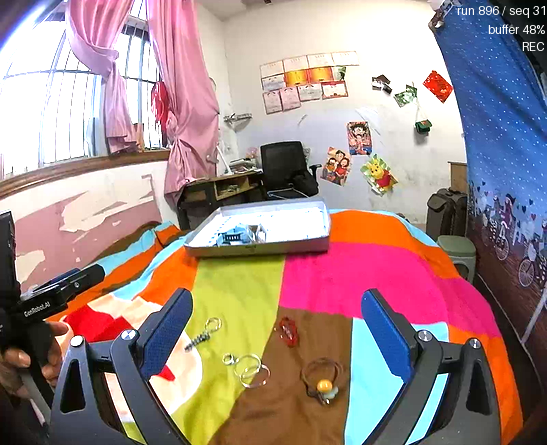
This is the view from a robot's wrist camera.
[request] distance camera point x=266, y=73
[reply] 192.5 cm
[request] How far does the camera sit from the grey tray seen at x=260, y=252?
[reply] 42.9 cm
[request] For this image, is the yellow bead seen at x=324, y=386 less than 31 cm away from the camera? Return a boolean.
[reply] true
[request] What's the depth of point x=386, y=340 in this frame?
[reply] 7.3 cm
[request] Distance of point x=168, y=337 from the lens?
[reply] 7.6 cm
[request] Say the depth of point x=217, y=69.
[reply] 184.7 cm
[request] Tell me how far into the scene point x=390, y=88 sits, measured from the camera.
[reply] 157.3 cm
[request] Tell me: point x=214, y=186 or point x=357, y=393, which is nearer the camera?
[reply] point x=357, y=393
